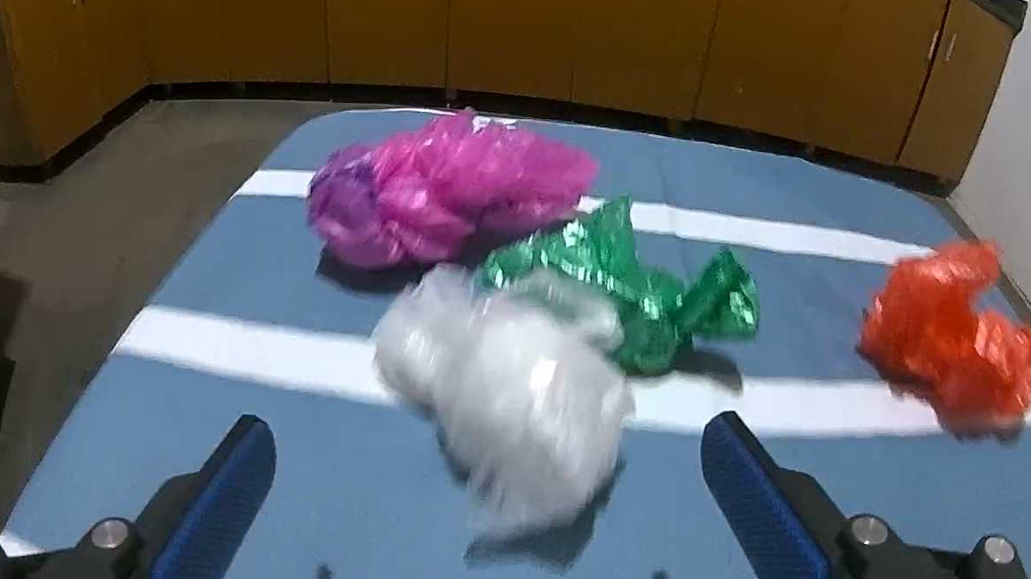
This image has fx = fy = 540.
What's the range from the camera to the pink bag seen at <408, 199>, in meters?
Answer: approximately 0.235 m
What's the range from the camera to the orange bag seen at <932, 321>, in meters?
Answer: approximately 0.180 m
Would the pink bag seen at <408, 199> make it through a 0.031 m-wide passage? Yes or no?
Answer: no
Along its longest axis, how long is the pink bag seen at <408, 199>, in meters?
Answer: approximately 0.126 m
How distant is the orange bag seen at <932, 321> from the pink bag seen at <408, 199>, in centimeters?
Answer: approximately 24.7 cm
